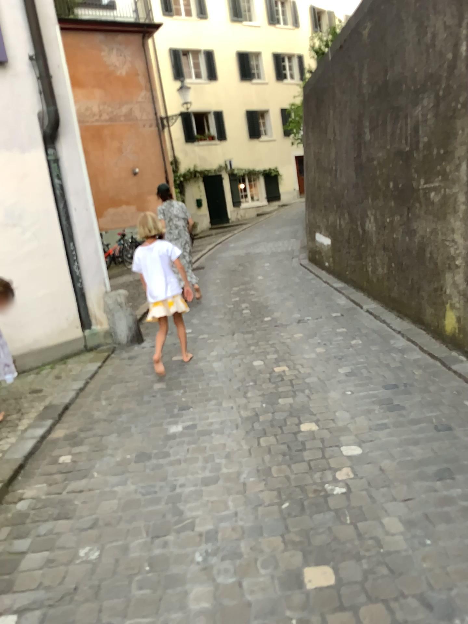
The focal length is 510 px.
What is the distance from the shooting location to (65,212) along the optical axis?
4852 millimetres

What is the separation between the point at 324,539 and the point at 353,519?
0.55 feet

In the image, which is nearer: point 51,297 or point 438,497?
point 438,497

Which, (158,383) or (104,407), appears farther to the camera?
(158,383)

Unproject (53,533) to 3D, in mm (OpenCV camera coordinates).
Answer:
(-801, 988, 2260)

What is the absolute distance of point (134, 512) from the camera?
235 cm

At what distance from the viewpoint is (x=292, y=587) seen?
5.97 ft

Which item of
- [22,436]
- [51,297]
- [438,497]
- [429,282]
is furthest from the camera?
[51,297]

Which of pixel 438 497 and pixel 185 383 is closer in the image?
pixel 438 497

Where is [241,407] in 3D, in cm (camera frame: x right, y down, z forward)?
(4, 63, 333)

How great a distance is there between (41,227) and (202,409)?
2.39 metres

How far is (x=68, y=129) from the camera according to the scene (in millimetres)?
4812

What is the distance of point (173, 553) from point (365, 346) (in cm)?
259

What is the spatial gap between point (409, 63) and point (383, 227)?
1.45 m

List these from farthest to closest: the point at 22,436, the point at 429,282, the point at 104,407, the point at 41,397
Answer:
the point at 429,282
the point at 41,397
the point at 104,407
the point at 22,436

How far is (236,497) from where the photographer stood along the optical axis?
2.37 metres

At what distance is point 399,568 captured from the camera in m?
1.84

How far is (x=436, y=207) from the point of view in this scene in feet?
12.9

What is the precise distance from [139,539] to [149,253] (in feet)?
8.10

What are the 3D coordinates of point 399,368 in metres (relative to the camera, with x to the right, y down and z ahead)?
(1.17, 0.41, 3.64)

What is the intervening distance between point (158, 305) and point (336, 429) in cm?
188

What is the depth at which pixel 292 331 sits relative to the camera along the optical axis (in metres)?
4.77

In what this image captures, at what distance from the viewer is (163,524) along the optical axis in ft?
7.36
